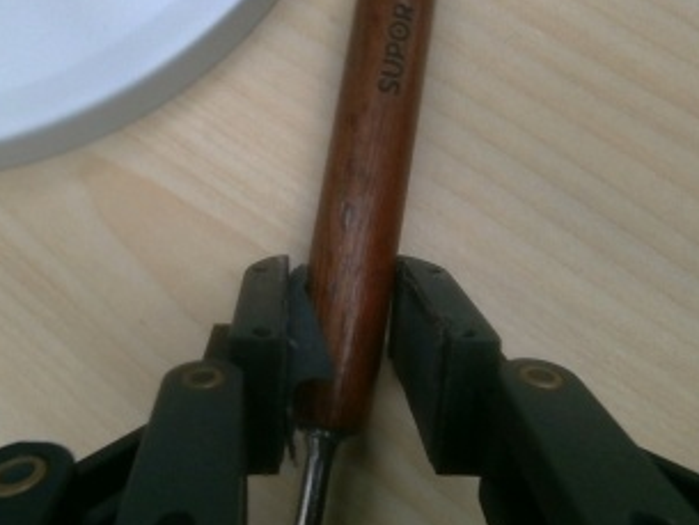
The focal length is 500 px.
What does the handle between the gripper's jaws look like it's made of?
It looks like it's made of reddish-brown wood.
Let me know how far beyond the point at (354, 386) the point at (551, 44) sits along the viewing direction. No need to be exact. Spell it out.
Five centimetres
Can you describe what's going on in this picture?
A black two-fingered gripper has its jaws on either side of a brown handle marked "SUPOR", with a shiny metal shaft at its lower end. It is over a light wood-grain surface, and part of a pale object with a curved edge shows in the top left corner.
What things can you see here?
A utensil handle, black gripper jaws, a pale round-edged object, a tabletop
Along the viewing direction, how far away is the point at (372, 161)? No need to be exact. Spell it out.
Nine centimetres
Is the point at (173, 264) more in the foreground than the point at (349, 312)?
No
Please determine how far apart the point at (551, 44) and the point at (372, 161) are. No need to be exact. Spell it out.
Seven centimetres
